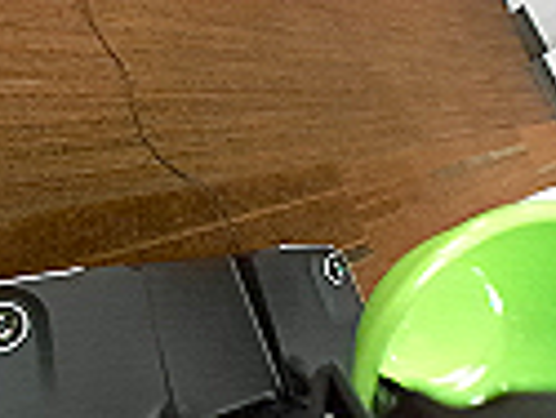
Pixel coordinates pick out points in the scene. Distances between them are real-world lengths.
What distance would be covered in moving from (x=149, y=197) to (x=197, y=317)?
1.249 ft

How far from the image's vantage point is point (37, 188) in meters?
0.80

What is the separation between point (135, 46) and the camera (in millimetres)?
1049

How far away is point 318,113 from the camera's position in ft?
4.69

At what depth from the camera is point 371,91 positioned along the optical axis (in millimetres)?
1712

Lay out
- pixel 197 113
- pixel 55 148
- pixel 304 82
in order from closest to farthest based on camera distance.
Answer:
pixel 55 148, pixel 197 113, pixel 304 82

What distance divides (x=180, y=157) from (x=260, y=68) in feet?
1.60

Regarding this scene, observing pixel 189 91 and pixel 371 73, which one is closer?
pixel 189 91

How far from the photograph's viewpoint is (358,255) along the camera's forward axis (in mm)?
1280

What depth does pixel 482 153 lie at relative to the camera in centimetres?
221.4

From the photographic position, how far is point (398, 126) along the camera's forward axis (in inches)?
68.85

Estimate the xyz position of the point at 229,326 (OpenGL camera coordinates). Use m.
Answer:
(-0.081, -0.195, -0.668)

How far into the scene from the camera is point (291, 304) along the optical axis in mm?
713

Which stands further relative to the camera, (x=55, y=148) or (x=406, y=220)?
(x=406, y=220)

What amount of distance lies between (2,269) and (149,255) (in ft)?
0.86

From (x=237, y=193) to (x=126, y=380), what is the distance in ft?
2.02

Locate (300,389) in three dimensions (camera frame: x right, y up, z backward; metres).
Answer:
(0.034, -0.273, -0.610)

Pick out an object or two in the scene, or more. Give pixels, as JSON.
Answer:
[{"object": "bright green bowl", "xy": [531, 313]}]
